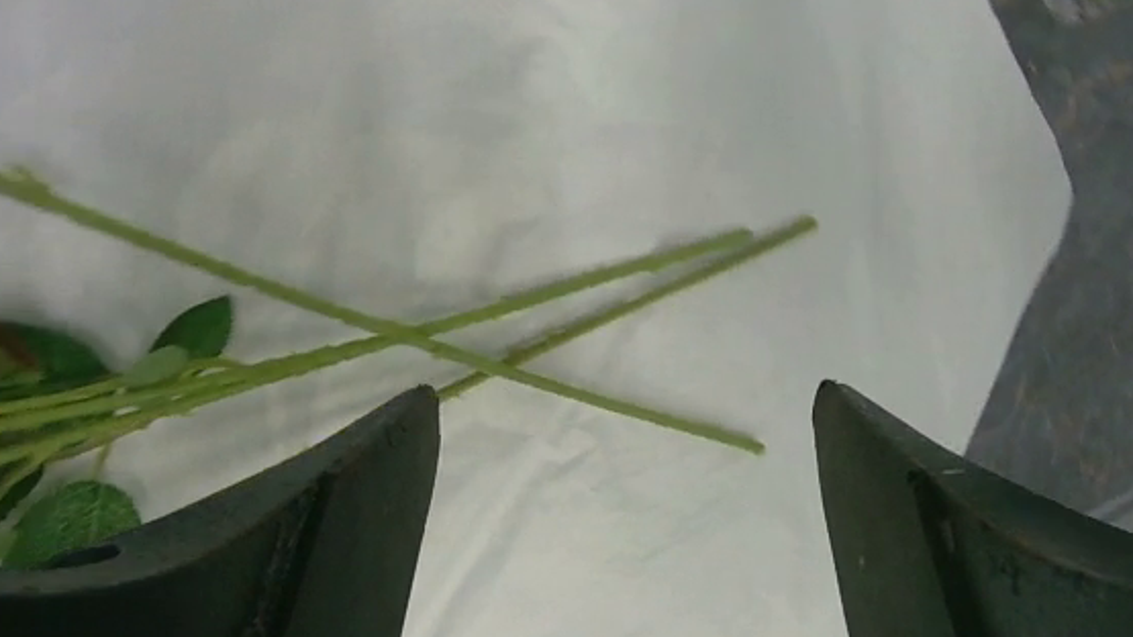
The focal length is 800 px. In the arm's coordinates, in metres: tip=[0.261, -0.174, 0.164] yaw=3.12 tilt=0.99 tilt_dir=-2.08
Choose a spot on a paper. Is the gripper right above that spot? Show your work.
Paper: at (411, 64)
Where the gripper would land: (370, 345)
Gap right in the image ≈ 0.016 m
Gap up in the image ≈ 0.097 m
Image right, in the arm's axes = (cos(yaw), sin(yaw)) = (cos(3.12), sin(3.12)) = (-1.000, 0.022)
Image up, in the arm's axes = (-sin(yaw), cos(yaw)) = (-0.022, -1.000)
Move = gap right · image right + gap up · image up = 0.016 · (-1.000, 0.022) + 0.097 · (-0.022, -1.000) = (-0.018, -0.097) m
Target = tip + move = (0.261, -0.174) + (-0.018, -0.097) = (0.243, -0.271) m
Length of the move = √((-0.018)² + (-0.097)²) = 0.099 m
Lined up (within 0.02 m)? 0.099 ≥ 0.02, so no
